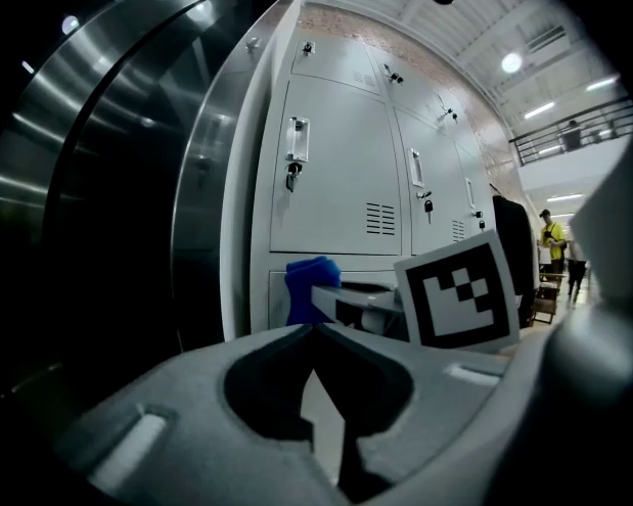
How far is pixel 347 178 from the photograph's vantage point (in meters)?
0.28

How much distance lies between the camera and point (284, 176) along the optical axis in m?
0.25

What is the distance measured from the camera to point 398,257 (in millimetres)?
299

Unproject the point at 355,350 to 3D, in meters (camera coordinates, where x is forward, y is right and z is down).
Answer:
(0.070, 0.020, 0.049)

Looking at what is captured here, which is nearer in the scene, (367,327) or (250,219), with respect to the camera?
(367,327)

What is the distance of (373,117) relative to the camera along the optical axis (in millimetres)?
295

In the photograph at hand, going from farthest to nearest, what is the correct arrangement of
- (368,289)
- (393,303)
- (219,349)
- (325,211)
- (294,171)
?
(325,211) > (294,171) > (368,289) > (393,303) > (219,349)

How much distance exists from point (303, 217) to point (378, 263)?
168 mm

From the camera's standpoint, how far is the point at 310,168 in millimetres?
260

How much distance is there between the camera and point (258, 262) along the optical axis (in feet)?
0.79

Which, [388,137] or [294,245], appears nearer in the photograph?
[294,245]

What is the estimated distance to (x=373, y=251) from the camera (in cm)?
28.6

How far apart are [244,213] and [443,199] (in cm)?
48.1

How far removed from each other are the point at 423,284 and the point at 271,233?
0.726 feet

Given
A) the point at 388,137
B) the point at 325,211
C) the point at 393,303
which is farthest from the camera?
the point at 388,137

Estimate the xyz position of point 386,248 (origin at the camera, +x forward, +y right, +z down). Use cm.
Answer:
(29.2, 13.8, -0.8)

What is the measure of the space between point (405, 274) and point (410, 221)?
0.28 metres

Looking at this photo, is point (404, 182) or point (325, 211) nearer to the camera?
point (325, 211)

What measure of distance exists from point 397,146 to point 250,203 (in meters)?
0.36

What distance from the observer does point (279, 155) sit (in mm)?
247

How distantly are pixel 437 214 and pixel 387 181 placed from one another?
0.17 meters

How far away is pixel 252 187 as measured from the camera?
250 millimetres

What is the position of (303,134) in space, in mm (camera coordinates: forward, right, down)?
(256, -25, -231)
